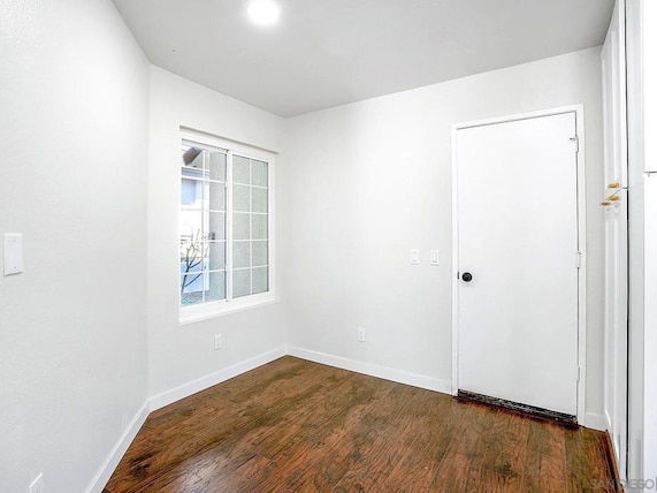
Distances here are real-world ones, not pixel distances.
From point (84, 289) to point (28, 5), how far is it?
115 centimetres

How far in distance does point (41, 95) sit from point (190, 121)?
1.61 meters

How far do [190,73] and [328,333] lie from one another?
264 cm

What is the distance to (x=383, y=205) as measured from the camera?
10.6ft

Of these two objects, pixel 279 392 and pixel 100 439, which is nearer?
pixel 100 439

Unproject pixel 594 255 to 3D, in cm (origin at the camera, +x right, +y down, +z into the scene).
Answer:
(178, 6, 240)

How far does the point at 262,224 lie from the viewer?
3.76m

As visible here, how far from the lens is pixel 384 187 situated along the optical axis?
10.6 feet

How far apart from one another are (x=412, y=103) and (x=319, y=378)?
2.60 meters

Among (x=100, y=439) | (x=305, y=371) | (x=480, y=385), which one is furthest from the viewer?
(x=305, y=371)

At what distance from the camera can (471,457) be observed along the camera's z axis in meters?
2.08

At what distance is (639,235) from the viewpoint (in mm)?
1496

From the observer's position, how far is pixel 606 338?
2.26 m

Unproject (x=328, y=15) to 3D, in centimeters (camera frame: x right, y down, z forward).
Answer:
(0, -134, 205)

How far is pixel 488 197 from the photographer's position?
8.96 feet

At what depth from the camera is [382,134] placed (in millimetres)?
3234

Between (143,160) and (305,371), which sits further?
(305,371)

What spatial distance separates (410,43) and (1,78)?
2178 millimetres

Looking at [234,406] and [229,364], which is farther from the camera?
[229,364]

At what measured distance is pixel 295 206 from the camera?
3.81 meters

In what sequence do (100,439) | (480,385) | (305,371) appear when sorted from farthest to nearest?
1. (305,371)
2. (480,385)
3. (100,439)

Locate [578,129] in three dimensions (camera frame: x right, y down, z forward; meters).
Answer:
(1.70, -0.80, 2.45)

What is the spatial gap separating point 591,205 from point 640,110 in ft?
3.57
